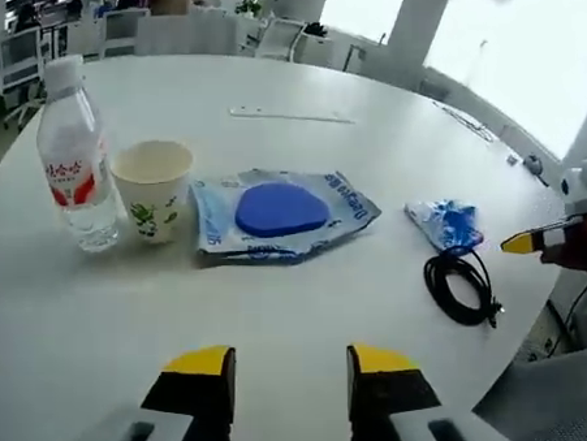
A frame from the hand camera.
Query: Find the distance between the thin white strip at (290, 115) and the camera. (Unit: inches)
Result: 21.6
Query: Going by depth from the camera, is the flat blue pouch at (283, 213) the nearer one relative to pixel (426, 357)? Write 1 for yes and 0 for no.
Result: 0
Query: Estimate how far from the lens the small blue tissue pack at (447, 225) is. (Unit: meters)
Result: 0.359
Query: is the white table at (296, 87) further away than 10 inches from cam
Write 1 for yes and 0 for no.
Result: 1
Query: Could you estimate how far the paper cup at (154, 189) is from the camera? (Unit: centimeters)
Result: 19.3
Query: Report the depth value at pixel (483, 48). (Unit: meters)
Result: 1.788
